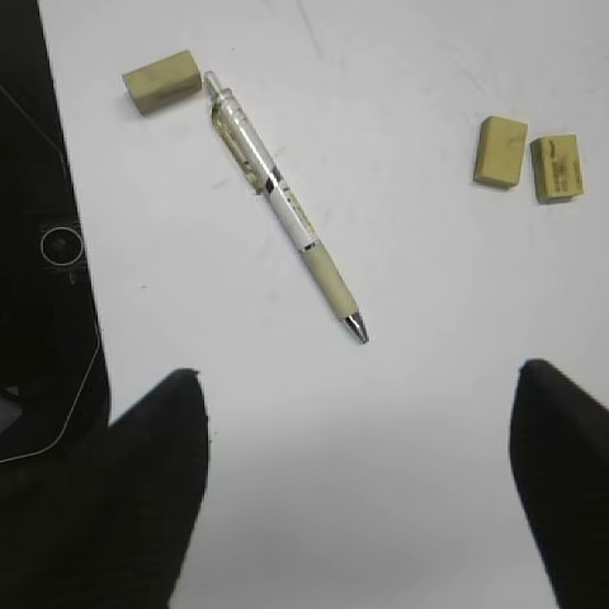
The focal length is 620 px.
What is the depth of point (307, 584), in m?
0.293
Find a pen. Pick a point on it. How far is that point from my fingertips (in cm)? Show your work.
Where the fingertips would meet: at (363, 411), depth ≈ 12.1 cm
Pen: at (235, 130), depth ≈ 29.5 cm
Forward = object depth - fingertip depth = 29.5 - 12.1 = 17.4 cm
Right of the fingertips ≈ -6.2 cm
Down from the fingertips ≈ -9.7 cm
Distance = √(forward² + right² + down²) = √(17.4² + (-6.2)² + (-9.7)²) = 20.9 cm
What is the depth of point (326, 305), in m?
0.303
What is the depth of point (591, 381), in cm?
33.1
